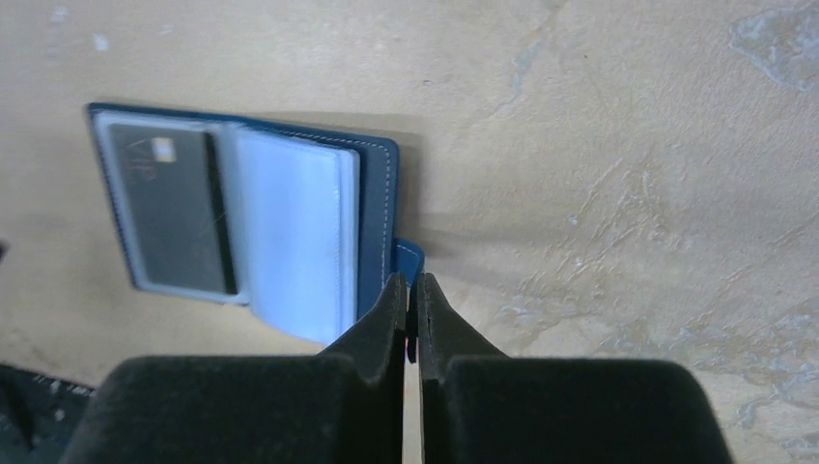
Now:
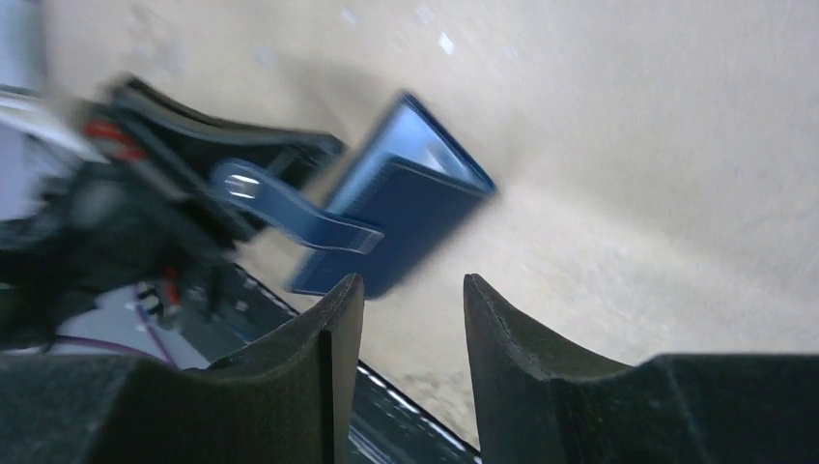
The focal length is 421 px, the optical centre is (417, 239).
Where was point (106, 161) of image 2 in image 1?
moved
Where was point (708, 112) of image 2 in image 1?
[373, 28]
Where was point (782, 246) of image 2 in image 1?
[497, 142]
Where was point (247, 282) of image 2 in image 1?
[52, 387]
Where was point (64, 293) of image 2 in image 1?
moved
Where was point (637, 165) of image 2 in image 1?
[340, 109]
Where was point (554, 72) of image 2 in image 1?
[218, 37]
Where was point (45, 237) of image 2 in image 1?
moved
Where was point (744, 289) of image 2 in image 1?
[487, 198]
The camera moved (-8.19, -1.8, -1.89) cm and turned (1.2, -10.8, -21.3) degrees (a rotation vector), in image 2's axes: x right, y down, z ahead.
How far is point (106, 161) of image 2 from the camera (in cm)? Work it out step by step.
In image 1: it moved, so can't triangulate
Estimated depth ~ 19.0 cm
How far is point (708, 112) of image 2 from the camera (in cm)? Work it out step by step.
In image 1: (373, 28)
Lens distortion: small
Without the rotation = (373, 28) rotated by (-1.2, 10.8, 21.3) degrees = (529, 49)
Disparity in x = 529 - 708 = -179 px
Pixels from centre = 529 - 417 = 112 px
Depth = (focal length * move right - pixels from centre * move ahead) / disparity = (421 * (-8.19) - 112 * (-1.89)) / (-179) = (-3447.99 - (-211.68)) / (-179) = -3236.31 / (-179) = 18.1 cm
